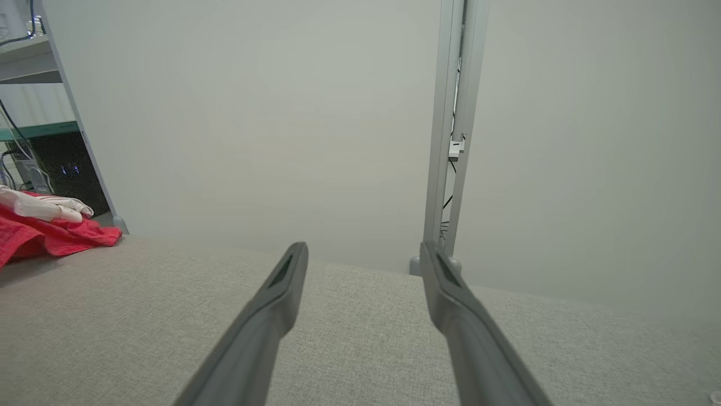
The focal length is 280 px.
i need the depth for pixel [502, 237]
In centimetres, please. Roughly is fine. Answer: It's 56 centimetres away.
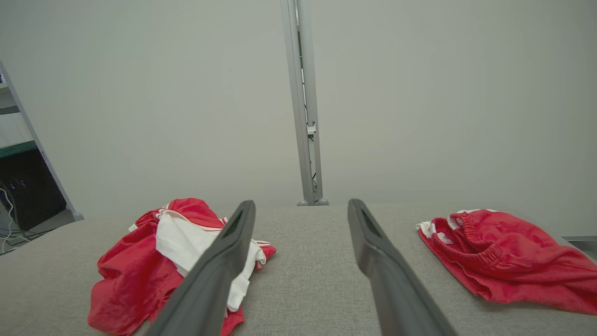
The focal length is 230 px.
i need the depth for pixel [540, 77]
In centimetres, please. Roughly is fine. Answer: It's 58 centimetres away.
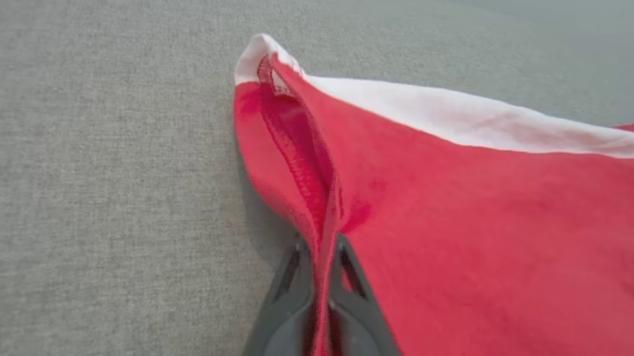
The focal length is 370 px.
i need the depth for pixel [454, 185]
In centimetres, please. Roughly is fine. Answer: It's 16 centimetres away.
